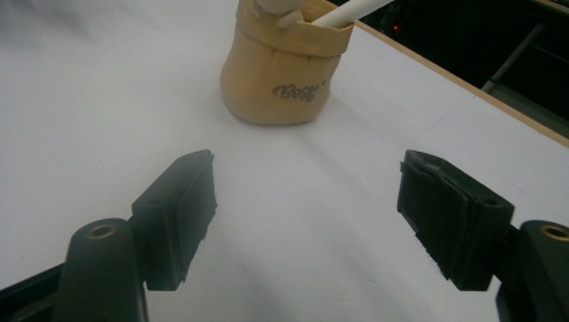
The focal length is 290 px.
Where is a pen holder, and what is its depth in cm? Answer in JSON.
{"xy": [283, 59], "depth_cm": 18.4}
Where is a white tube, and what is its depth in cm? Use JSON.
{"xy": [329, 20], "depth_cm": 19.0}
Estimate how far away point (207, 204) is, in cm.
9.0
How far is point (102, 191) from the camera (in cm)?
14.7
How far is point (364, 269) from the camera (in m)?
0.154
